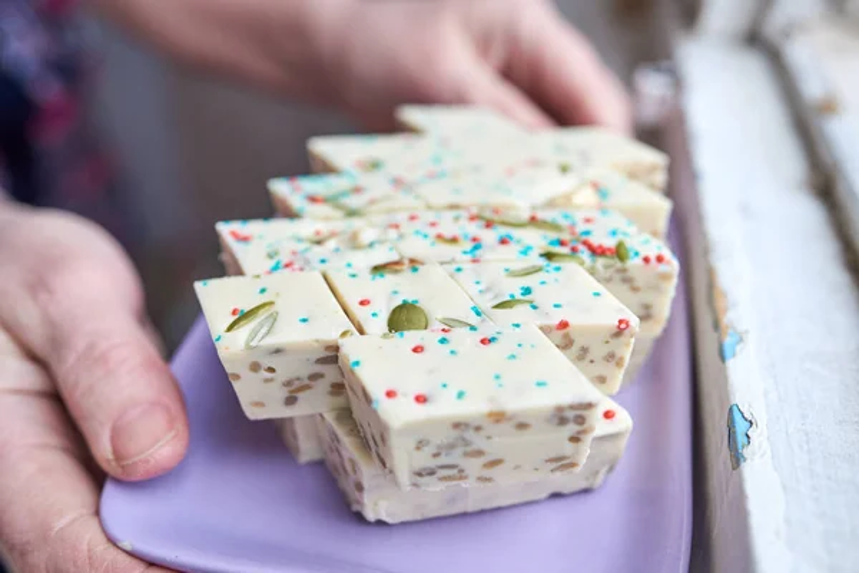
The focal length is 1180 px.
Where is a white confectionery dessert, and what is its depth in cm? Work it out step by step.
Pixel: (454, 496)
Edge pixels: (337, 482), (617, 461)
Size in pixels = √((617 - 337)² + (482 - 461)²) = 281 px
Physical size ≈ 5.5 cm
Depth = focal length × physical size / size in pixels = 1180 × 5.5 / 281 = 23.1 cm
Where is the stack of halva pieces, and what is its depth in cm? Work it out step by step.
Pixel: (448, 308)
Edge pixels: (225, 368), (667, 248)
Size in pixels = √((667 - 225)² + (368 - 248)²) = 458 px
Physical size ≈ 9.1 cm
Depth = focal length × physical size / size in pixels = 1180 × 9.1 / 458 = 23.4 cm
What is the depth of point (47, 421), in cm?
24.5
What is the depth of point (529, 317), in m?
0.226
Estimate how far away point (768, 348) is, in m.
0.238
